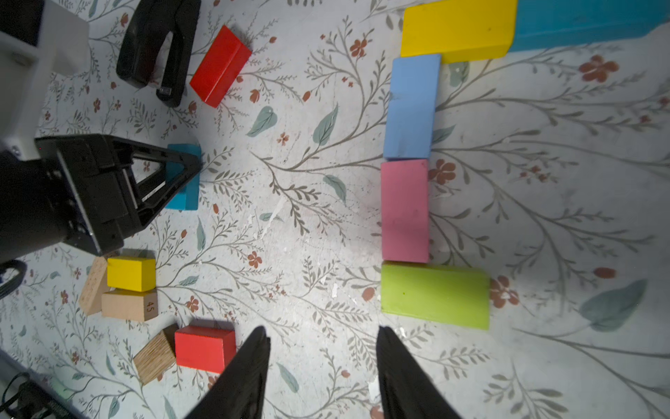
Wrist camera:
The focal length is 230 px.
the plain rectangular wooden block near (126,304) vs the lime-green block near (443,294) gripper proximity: lime-green block
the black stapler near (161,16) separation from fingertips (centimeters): 28.3
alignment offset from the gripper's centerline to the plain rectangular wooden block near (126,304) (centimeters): left 21.3 and down 11.2
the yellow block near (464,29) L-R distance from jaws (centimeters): right 8.2
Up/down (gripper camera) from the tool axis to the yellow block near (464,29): up
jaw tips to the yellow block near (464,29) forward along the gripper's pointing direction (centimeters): 10.7
